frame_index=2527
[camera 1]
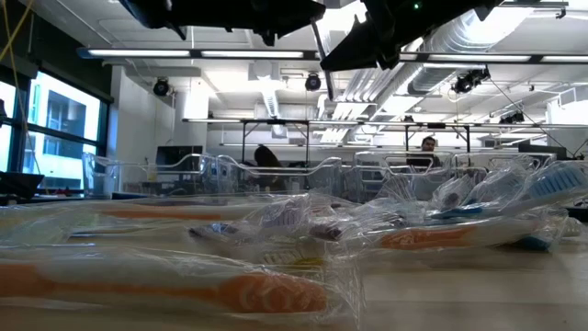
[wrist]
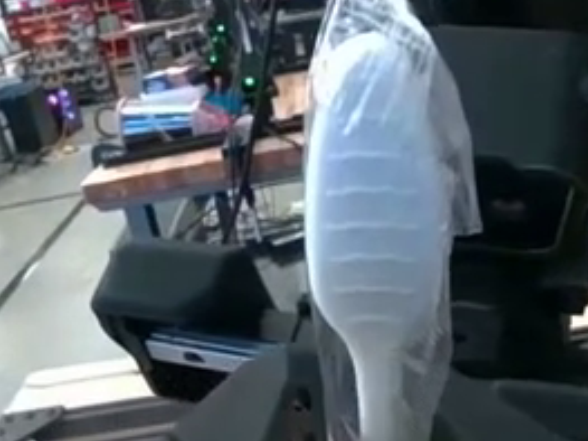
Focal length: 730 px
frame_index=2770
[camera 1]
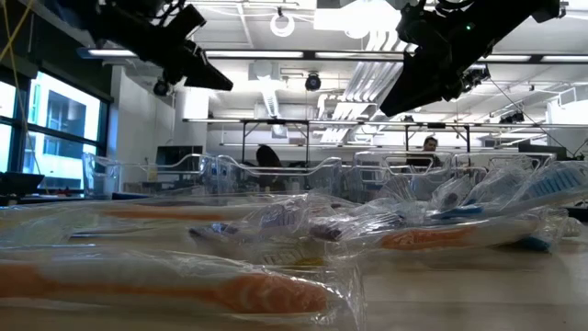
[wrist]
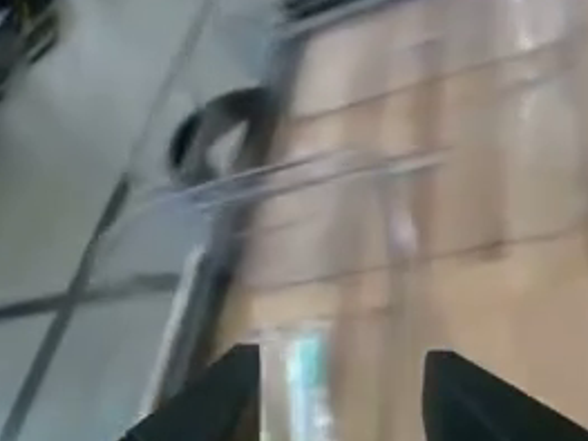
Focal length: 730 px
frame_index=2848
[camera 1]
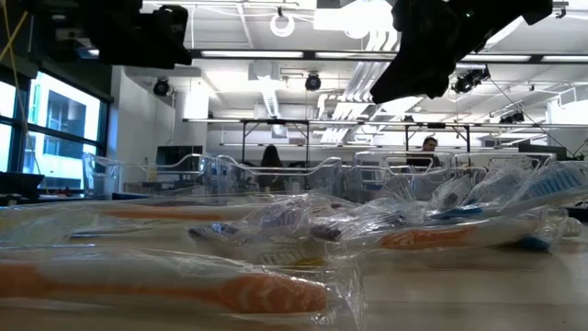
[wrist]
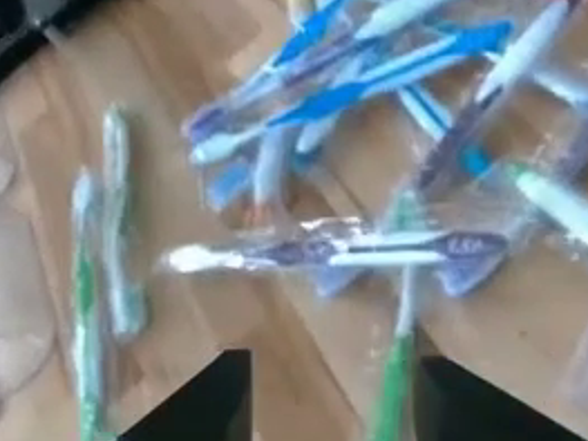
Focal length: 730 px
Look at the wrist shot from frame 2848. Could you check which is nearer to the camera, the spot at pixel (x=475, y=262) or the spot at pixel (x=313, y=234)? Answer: The spot at pixel (x=475, y=262), by the look of it.
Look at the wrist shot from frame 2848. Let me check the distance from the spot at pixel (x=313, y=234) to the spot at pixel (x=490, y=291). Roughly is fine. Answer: I'd say 10cm.
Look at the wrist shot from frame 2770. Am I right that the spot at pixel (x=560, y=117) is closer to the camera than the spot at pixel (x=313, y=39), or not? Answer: yes
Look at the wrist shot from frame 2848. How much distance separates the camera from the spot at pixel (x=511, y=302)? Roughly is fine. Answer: Depth: 29cm.
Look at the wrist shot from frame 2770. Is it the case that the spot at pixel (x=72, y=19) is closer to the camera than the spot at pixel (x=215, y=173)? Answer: no
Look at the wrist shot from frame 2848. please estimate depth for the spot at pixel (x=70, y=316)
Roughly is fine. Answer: The spot at pixel (x=70, y=316) sits about 43cm away.
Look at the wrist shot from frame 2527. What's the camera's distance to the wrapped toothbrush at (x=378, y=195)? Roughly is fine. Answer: Roughly 8cm.
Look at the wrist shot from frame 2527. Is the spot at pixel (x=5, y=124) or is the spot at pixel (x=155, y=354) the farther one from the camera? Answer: I think the spot at pixel (x=5, y=124).
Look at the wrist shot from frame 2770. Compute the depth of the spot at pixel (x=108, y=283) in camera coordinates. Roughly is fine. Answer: 218cm.
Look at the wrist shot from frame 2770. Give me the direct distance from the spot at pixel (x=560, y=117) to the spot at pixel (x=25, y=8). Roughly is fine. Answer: That's roughly 429cm.
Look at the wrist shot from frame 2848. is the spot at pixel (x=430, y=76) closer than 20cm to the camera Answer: no
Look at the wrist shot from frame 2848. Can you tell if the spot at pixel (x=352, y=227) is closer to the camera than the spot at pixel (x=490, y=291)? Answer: no
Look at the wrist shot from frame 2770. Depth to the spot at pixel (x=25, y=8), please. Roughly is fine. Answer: About 422cm.
